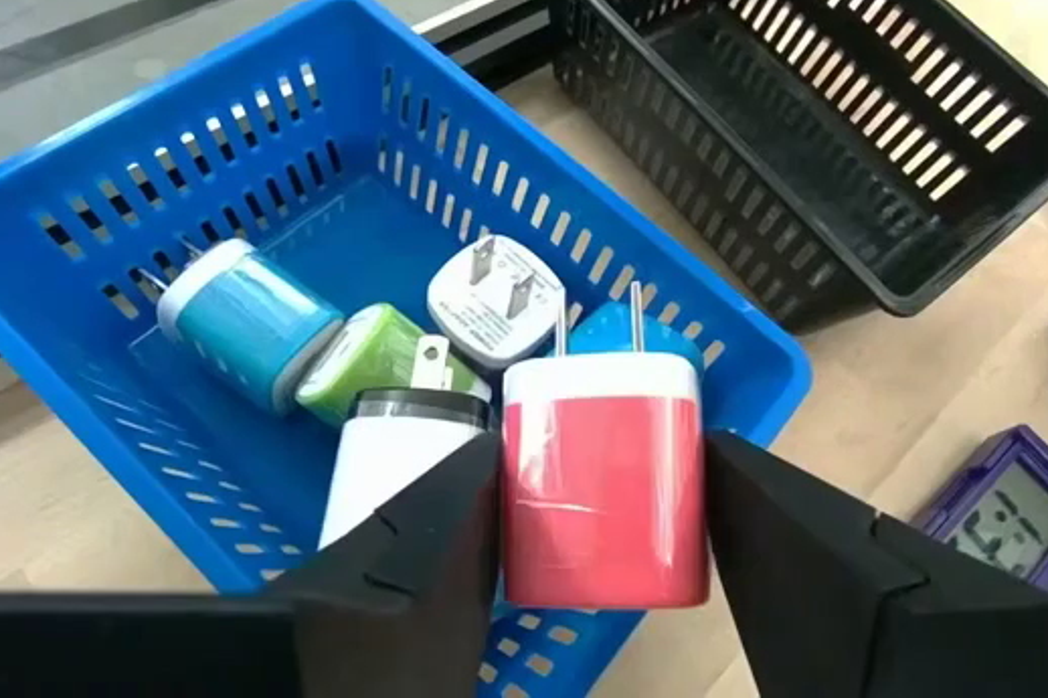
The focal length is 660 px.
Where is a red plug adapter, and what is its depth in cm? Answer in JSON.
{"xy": [603, 474], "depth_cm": 8.0}
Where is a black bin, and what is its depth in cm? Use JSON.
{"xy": [840, 130], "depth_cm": 24.8}
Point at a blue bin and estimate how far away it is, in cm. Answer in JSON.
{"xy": [324, 144], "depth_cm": 18.4}
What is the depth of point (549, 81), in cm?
23.7
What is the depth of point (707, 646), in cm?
16.5
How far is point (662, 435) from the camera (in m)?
0.081
